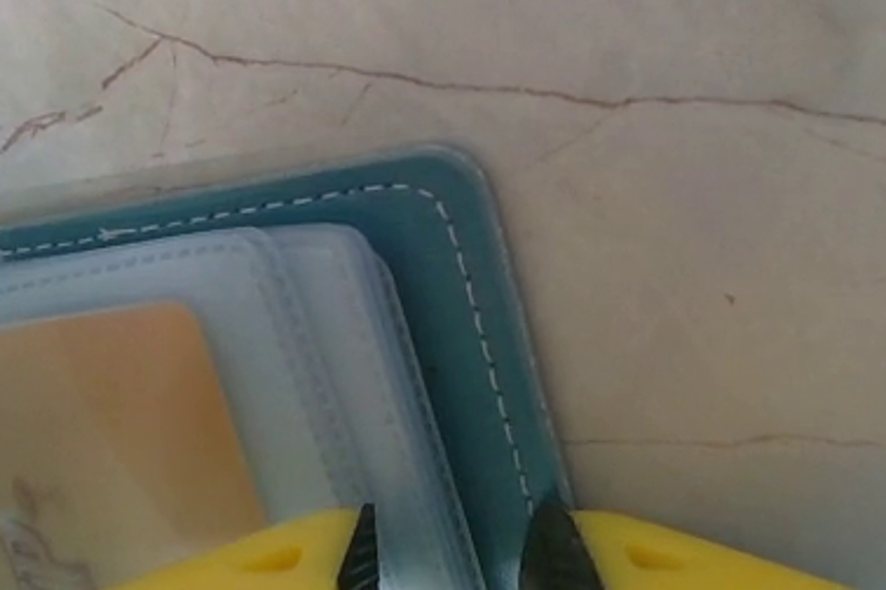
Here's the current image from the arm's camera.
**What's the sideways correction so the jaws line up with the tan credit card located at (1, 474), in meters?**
Left 0.06 meters.

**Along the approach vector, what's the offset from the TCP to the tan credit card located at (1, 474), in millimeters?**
18 millimeters.

